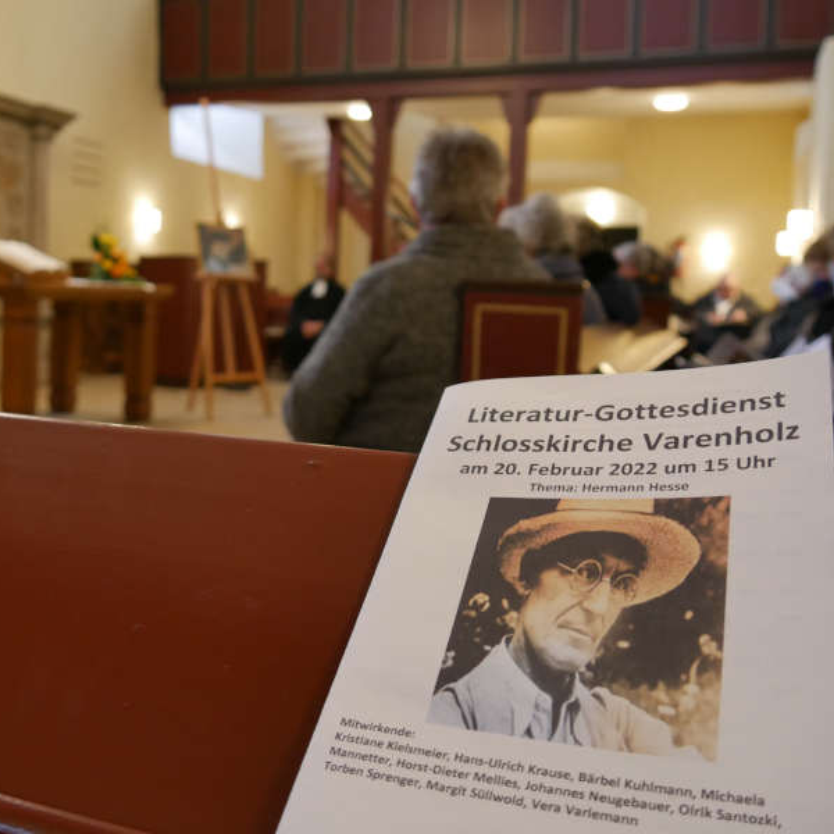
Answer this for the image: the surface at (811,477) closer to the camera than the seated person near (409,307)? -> yes
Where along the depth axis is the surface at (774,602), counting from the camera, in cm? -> 131.0 cm
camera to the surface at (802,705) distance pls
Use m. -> 1.266 m
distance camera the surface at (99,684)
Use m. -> 1.493 m
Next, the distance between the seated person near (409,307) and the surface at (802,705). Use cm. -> 210.6 cm
